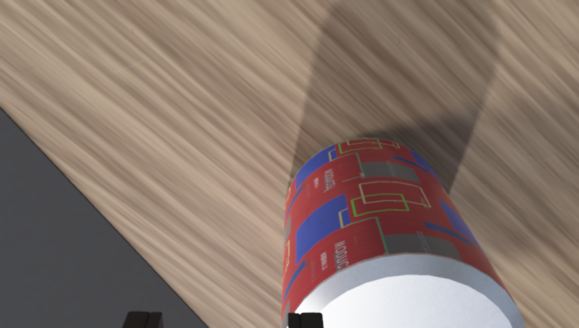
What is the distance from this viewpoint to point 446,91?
9.69 inches

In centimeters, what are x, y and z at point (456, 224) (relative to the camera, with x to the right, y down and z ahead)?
(5.5, 2.0, 18.5)

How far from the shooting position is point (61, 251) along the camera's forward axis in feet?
0.903

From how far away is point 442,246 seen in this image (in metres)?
0.161

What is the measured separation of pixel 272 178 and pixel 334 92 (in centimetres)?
5.0

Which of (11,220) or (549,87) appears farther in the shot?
(11,220)

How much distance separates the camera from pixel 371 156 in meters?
0.226

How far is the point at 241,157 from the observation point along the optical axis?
0.258 m

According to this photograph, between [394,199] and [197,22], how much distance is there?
0.113m

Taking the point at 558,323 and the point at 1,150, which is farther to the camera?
the point at 558,323

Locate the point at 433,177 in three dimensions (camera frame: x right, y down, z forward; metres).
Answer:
(0.060, 0.005, 0.232)

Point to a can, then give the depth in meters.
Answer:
[384, 246], 0.160 meters

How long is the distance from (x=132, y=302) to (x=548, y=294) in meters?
0.211

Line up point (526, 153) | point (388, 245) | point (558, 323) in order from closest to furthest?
point (388, 245), point (526, 153), point (558, 323)

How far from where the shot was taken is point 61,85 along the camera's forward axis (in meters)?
0.246

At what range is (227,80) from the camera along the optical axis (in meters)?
0.245

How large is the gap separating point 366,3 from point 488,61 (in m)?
0.059

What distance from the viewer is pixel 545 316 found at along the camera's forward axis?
11.34 inches
